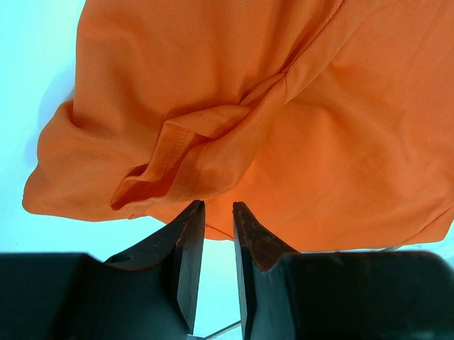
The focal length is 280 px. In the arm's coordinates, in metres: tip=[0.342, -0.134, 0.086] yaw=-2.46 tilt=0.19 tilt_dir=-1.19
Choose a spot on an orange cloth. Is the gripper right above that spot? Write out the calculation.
Orange cloth: at (305, 110)
Where the gripper would land: (216, 162)
Offset right in the image ≈ 0.060 m
Offset up in the image ≈ 0.022 m
Image right, in the arm's axes = (cos(yaw), sin(yaw)) = (cos(-2.46), sin(-2.46)) = (-0.777, -0.630)
Image up, in the arm's axes = (-sin(yaw), cos(yaw)) = (0.630, -0.777)
Move = offset right × image right + offset up × image up = 0.060 × (-0.777, -0.630) + 0.022 × (0.630, -0.777) = (-0.033, -0.055) m
Target = tip + move = (0.342, -0.134) + (-0.033, -0.055) = (0.309, -0.189) m
Distance to move = √((-0.033)² + (-0.055)²) = 0.064 m
Lined up (within 0.02 m)? 0.064 ≥ 0.02, so no
